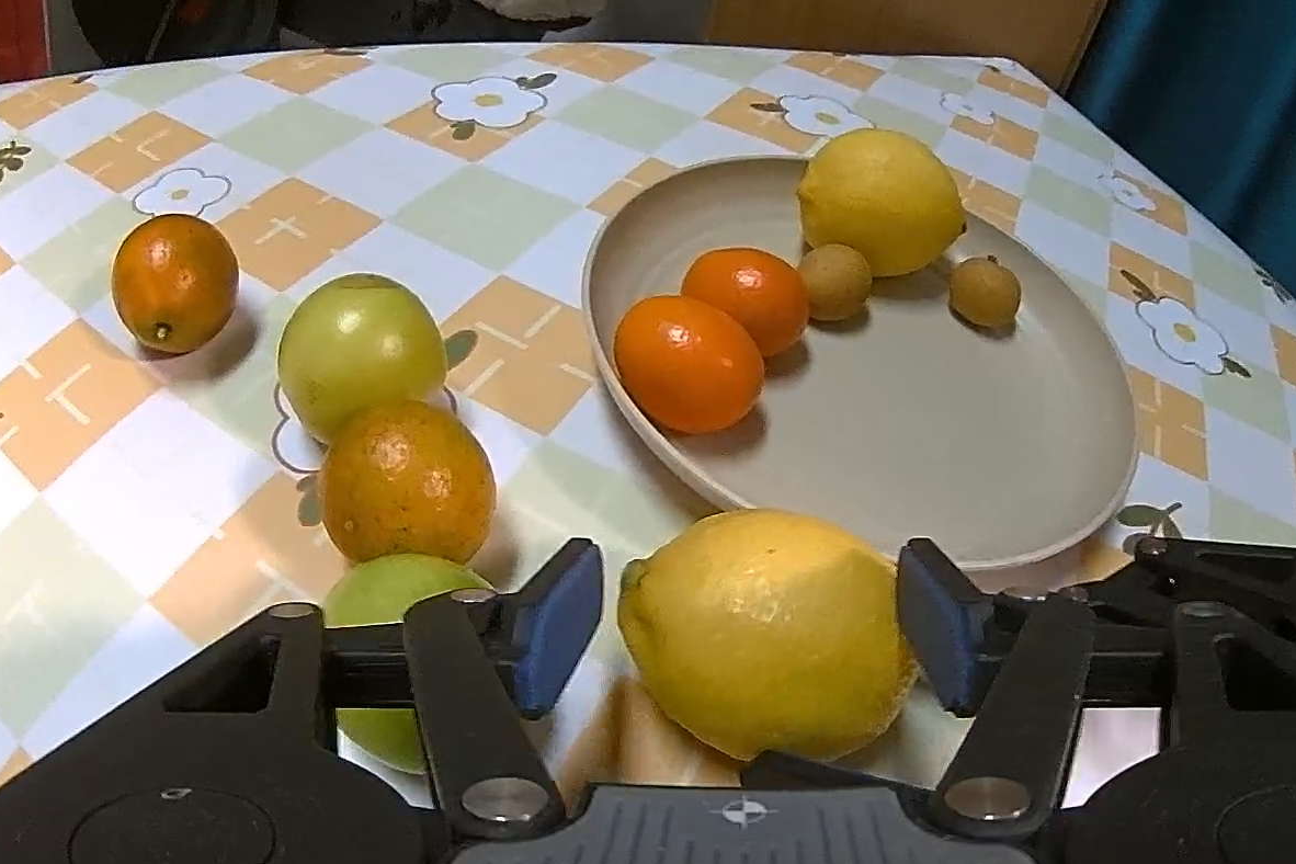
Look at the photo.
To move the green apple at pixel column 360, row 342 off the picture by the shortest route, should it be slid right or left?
Left.
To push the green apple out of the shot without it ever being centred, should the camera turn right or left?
Right.
